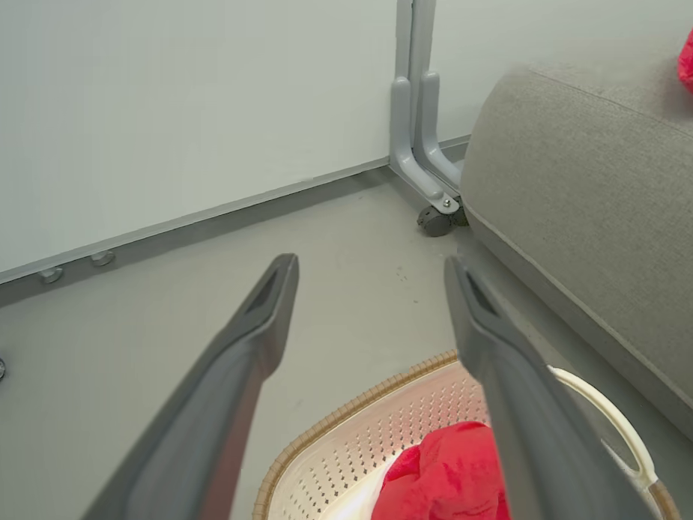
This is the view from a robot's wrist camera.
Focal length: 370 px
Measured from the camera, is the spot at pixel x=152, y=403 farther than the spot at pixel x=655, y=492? Yep
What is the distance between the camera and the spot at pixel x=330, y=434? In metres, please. 0.33 m
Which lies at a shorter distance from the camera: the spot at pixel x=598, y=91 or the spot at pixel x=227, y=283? The spot at pixel x=598, y=91
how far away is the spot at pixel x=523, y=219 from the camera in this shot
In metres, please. 0.47 m
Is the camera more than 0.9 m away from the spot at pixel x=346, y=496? Nope
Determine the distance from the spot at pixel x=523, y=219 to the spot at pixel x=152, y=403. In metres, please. 0.55 m
